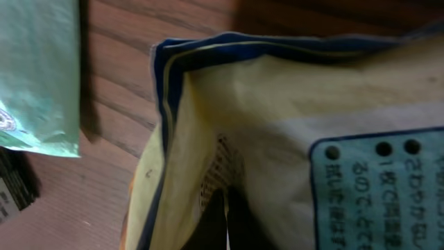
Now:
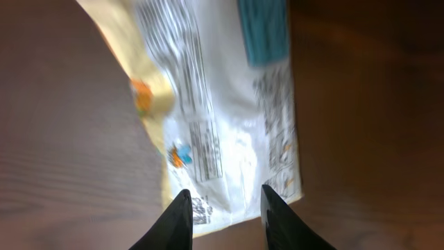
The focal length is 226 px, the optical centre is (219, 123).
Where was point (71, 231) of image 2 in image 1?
out of view
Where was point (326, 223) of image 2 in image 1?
out of view
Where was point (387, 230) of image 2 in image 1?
out of view
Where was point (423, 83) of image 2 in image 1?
out of view
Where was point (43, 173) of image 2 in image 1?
out of view
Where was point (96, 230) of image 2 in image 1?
out of view
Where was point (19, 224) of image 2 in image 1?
out of view
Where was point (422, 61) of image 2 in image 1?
out of view
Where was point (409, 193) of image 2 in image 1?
out of view
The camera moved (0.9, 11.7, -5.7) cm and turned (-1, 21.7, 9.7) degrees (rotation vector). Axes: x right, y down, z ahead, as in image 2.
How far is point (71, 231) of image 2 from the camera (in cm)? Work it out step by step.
Same point in image 1: out of view, so can't triangulate
Estimated depth ≈ 21.4 cm
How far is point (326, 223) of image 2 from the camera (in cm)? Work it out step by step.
Same point in image 1: out of view, so can't triangulate
Estimated depth ≈ 25.1 cm
